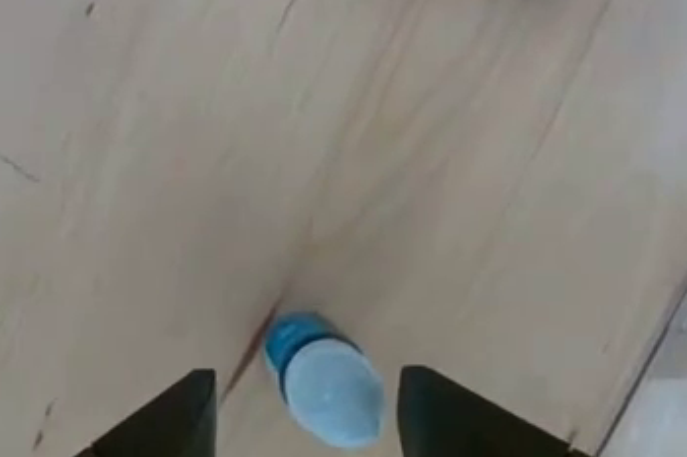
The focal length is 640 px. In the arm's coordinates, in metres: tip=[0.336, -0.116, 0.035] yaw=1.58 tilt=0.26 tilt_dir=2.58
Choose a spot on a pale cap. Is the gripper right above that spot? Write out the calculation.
Pale cap: at (321, 383)
Where the gripper would land: (314, 400)
Gap right in the picture ≈ 0.001 m
Gap up in the picture ≈ 0.003 m
Picture right, in the arm's axes = (cos(yaw), sin(yaw)) = (cos(1.58), sin(1.58)) = (-0.009, 1.000)
Picture up, in the arm's axes = (-sin(yaw), cos(yaw)) = (-1.000, -0.009)
Move = gap right * picture right + gap up * picture up = 0.001 * (-0.009, 1.000) + 0.003 * (-1.000, -0.009) = (-0.003, 0.001) m
New position = tip + move = (0.336, -0.116) + (-0.003, 0.001) = (0.333, -0.115) m
Distance to move = sqrt((-0.003)^2 + 0.001^2) = 0.003 m
Lined up (within 0.02 m)? 0.003 < 0.02, so yes
